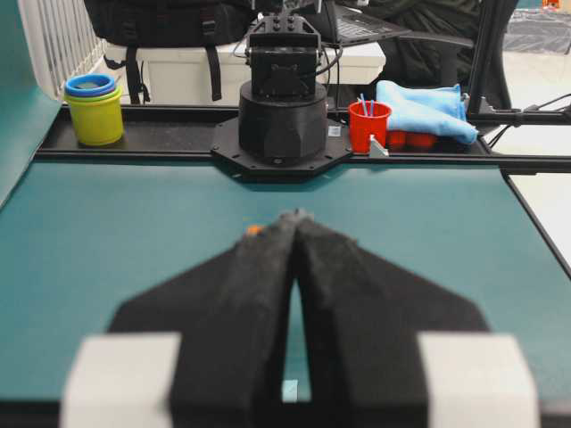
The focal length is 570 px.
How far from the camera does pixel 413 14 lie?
162.0cm

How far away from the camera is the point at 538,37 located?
3.169 metres

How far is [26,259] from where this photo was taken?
0.559 meters

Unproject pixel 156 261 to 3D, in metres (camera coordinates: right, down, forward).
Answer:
(-0.117, 0.051, 0.559)

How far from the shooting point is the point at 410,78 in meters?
1.629

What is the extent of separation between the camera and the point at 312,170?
2.249 feet

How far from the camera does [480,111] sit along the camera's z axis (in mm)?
874

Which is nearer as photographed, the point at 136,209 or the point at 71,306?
the point at 71,306

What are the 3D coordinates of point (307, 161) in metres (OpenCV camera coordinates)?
(0.040, -0.060, 0.697)

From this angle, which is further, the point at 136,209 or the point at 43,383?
the point at 136,209

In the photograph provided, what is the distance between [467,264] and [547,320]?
0.095 meters

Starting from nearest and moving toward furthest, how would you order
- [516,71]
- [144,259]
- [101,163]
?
[144,259] < [101,163] < [516,71]

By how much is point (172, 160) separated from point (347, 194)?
239mm

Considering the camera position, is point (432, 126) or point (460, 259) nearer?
point (460, 259)

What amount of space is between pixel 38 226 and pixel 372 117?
16.52 inches

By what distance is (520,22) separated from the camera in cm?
314.1

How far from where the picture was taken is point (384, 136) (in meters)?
0.753

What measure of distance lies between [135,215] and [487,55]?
0.549 meters

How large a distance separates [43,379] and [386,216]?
0.390 meters

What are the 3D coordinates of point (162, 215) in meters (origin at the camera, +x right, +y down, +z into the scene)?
(-0.126, 0.006, 0.636)

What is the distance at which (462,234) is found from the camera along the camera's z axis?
611 mm

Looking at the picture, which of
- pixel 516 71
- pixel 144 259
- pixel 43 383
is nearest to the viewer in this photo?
pixel 43 383

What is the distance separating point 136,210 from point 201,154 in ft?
0.482
